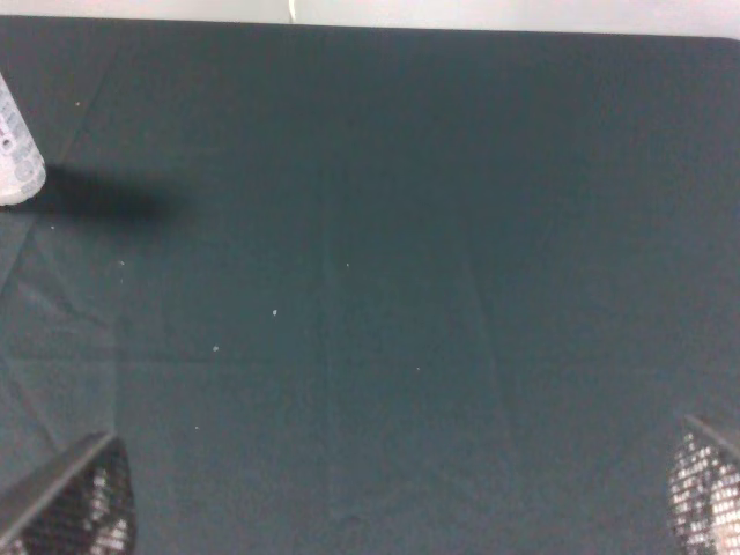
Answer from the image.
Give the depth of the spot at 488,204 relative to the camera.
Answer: 51.4 cm.
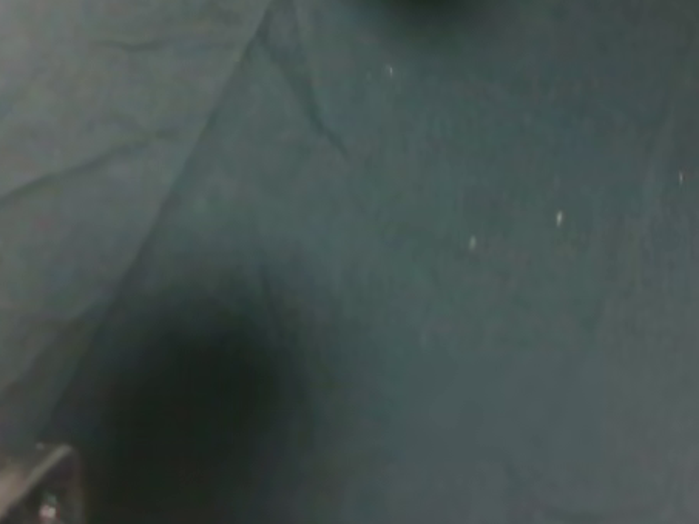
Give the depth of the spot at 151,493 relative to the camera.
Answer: 42.7 cm.
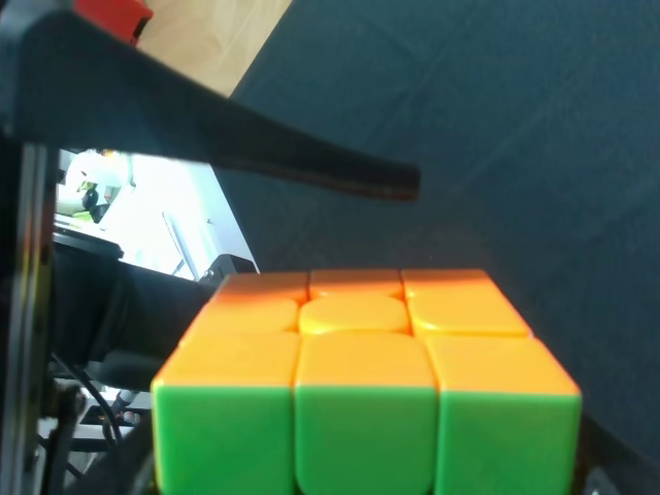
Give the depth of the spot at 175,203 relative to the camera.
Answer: 128.4 cm.
